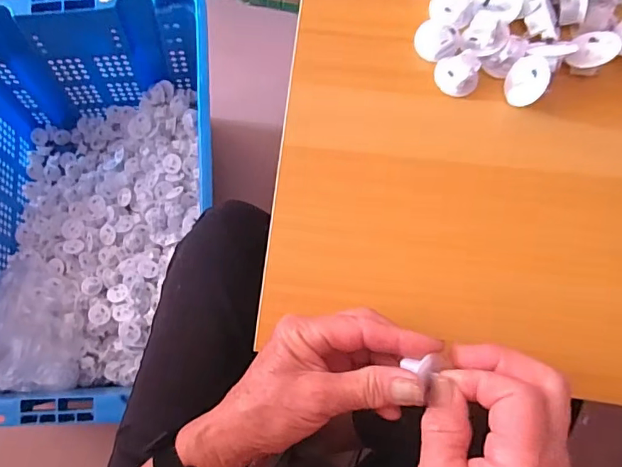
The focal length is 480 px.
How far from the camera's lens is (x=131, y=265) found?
0.716 m

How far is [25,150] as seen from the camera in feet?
2.840

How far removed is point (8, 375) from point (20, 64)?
1.696 feet

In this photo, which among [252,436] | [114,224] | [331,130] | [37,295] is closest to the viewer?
[252,436]

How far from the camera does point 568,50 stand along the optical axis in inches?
16.14

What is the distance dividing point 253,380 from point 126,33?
633 millimetres

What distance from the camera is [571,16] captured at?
422mm

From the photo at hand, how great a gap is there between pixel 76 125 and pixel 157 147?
0.713 feet

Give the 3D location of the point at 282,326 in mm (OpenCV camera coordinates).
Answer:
(-20, 59, 299)

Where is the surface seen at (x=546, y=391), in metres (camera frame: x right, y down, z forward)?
(0.118, 0.084, 0.271)

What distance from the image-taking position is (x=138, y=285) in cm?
69.1

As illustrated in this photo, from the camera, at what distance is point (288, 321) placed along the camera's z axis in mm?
299

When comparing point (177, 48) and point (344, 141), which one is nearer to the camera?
point (344, 141)

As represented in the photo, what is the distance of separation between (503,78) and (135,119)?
61.3cm

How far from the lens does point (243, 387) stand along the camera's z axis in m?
0.288

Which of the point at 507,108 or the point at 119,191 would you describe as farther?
the point at 119,191

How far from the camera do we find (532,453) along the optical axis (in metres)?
0.243

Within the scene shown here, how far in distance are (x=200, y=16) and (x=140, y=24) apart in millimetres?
107

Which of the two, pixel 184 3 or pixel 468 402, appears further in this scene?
pixel 184 3

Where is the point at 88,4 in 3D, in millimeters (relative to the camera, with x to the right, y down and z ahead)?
(-316, -318, 664)

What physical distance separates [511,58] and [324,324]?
0.836ft

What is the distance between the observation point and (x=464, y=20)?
0.421 metres

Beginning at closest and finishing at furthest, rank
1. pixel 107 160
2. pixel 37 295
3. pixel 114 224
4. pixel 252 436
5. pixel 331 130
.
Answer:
pixel 252 436, pixel 331 130, pixel 37 295, pixel 114 224, pixel 107 160
